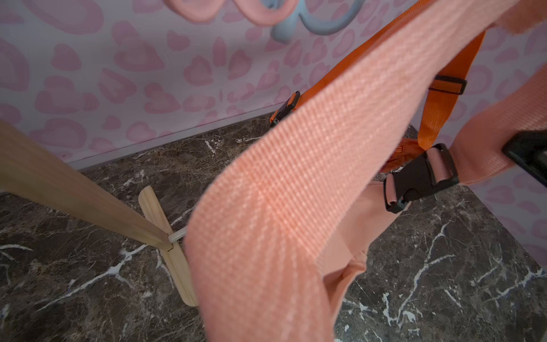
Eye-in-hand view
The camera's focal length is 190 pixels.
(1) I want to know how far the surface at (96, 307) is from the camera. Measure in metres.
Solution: 0.294 m
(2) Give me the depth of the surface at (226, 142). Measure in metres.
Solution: 0.469 m
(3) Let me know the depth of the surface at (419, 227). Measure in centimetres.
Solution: 46.6 cm
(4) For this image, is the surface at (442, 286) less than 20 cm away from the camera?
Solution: no
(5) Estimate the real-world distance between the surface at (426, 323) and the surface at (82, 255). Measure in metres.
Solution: 0.453 m
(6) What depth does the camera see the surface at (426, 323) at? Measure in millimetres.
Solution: 61 mm
